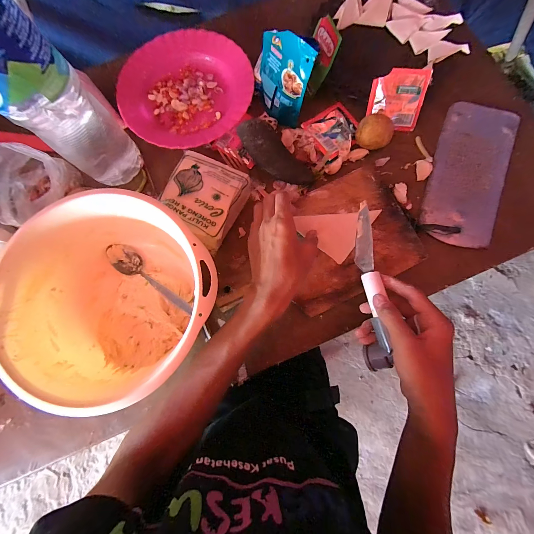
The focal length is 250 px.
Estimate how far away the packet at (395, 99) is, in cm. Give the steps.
Opposite edges: (365, 115), (432, 69)
Real size ≈ 12.5 cm
Size in the image = √((432 - 365)² + (115 - 69)²) = 81 px
Distance = focal length × real size / size in the image = 250 × 12.5 / 81 = 38.6 cm
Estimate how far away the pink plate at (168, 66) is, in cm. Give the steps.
Opposite edges: (116, 89), (254, 89)
Real size ≈ 23.0 cm
Size in the image = 254 - 116 = 138 px
Distance = focal length × real size / size in the image = 250 × 23.0 / 138 = 41.7 cm
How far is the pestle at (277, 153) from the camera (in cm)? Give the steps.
Opposite edges: (243, 120), (303, 186)
Real size ≈ 13.3 cm
Size in the image = √((303 - 243)² + (186 - 120)²) = 89 px
Distance = focal length × real size / size in the image = 250 × 13.3 / 89 = 37.4 cm
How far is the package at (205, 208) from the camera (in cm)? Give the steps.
Opposite edges: (248, 175), (205, 246)
Real size ≈ 12.3 cm
Size in the image = √((248 - 205)² + (246 - 175)²) = 83 px
Distance = focal length × real size / size in the image = 250 × 12.3 / 83 = 37.0 cm
